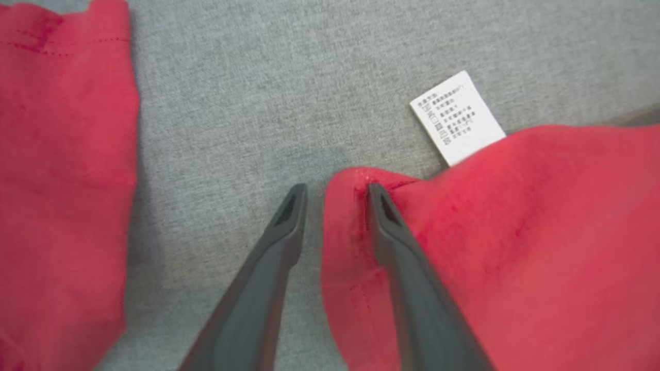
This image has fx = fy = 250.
**Report the depth value at the surface at (579, 73).**
0.107 m

**How far is the surface at (564, 84) from where the picture was taken?**
0.107 m

**Would you say the surface at (334, 148) lies more than 0.061 m from where the camera is?**
yes

**From where this photo was taken, how far away is the surface at (119, 203)?**
0.089 m

**What's the camera's distance to the surface at (259, 123)?**
0.105 m

**If you stretched a string from the surface at (579, 73) straight to the surface at (529, 21), how long would it be?**
0.033 m

